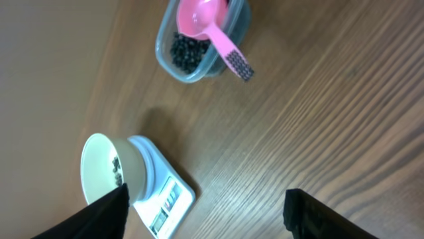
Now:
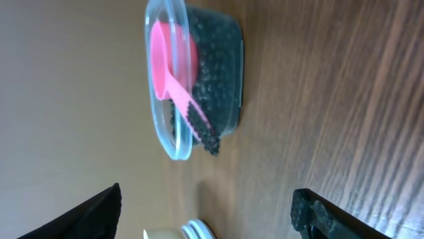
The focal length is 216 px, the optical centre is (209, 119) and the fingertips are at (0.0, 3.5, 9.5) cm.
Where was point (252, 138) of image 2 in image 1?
[229, 84]
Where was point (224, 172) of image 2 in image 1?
[191, 102]
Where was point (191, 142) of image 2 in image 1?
[206, 73]
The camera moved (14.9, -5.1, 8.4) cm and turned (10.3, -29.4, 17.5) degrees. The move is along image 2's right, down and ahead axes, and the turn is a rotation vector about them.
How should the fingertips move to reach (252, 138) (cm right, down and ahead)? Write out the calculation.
Same point in image 1: (229, 84)
Lens distortion: small
Corrected for the turn = (229, 84) rotated by (-10.3, 29.4, -17.5) degrees = (347, 96)
Parallax in x = 347 - 252 = 95 px
Pixels from centre = 347 - 209 = 138 px
Depth = (focal length * move right - pixels from centre * move ahead) / parallax = (216 * 14.9 - 138 * 8.4) / 95 = (3218.4 - 1159.2) / 95 = 2059.2 / 95 = 21.7 cm
Right of the camera = (x - centre x) * depth / focal length = (252 - 209) * 21.7 / 216 = 4.3 cm
Down from the camera = (y - centre y) * depth / focal length = (138 - 119) * 21.7 / 216 = 1.9 cm
From the fingertips = (right, down, depth) - fingertips = (4.3, 1.9, 21.7) - (0.0, 3.5, 9.5) = (4.3, -1.6, 12.2) cm
Would closing now pinch that exact spot? no
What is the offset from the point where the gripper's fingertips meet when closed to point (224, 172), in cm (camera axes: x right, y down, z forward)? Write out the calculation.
Same point in image 1: (191, 102)
Lens distortion: small
Corrected for the turn = (191, 102) rotated by (-10.3, 29.4, -17.5) degrees = (308, 130)
Parallax in x = 308 - 224 = 84 px
Pixels from centre = 308 - 209 = 99 px
Depth = (focal length * move right - pixels from centre * move ahead) / parallax = (216 * 14.9 - 99 * 8.4) / 84 = (3218.4 - 831.6) / 84 = 2386.8 / 84 = 28.4 cm
Right of the camera = (x - centre x) * depth / focal length = (224 - 209) * 28.4 / 216 = 2.0 cm
Down from the camera = (y - centre y) * depth / focal length = (172 - 119) * 28.4 / 216 = 7.0 cm
From the fingertips = (right, down, depth) - fingertips = (2.0, 7.0, 28.4) - (0.0, 3.5, 9.5) = (2.0, 3.5, 18.9) cm
Would closing now pinch that exact spot? no
